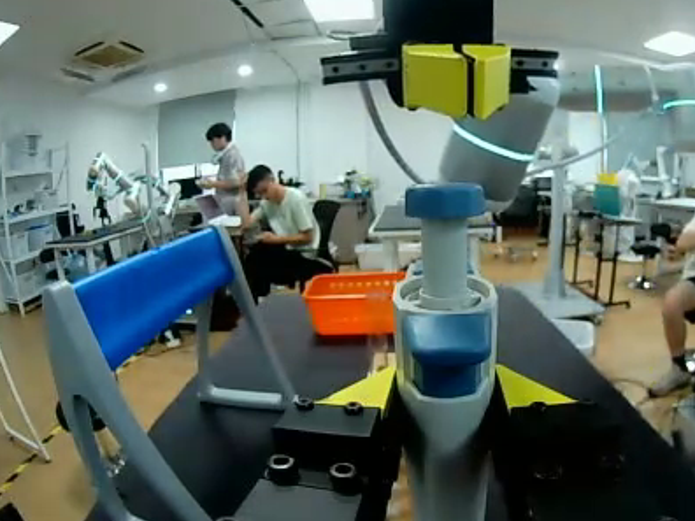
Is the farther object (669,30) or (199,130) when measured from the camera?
(199,130)

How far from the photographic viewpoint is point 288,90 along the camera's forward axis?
5.344 m

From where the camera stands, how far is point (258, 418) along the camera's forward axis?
0.501 meters

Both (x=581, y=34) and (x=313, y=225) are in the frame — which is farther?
(x=581, y=34)

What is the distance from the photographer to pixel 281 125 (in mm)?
5488

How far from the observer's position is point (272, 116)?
17.971 feet

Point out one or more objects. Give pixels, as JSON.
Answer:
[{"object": "pipette", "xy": [443, 372]}]

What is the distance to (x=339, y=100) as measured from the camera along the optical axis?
5.218 meters

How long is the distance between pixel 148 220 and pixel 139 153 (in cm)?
363.9

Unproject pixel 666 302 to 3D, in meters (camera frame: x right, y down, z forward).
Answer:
(1.485, 0.244, 1.294)

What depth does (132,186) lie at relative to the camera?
252.9 cm

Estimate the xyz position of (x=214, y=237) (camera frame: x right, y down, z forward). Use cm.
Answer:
(-17.1, -2.6, 45.6)

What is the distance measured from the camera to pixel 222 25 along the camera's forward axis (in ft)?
10.123

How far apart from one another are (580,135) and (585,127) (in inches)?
7.41

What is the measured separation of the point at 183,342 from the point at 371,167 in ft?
12.479

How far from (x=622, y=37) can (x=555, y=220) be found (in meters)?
2.593

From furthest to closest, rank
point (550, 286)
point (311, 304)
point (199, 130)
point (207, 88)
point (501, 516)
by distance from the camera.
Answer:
point (199, 130)
point (207, 88)
point (550, 286)
point (311, 304)
point (501, 516)

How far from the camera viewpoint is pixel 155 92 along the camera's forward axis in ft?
15.938
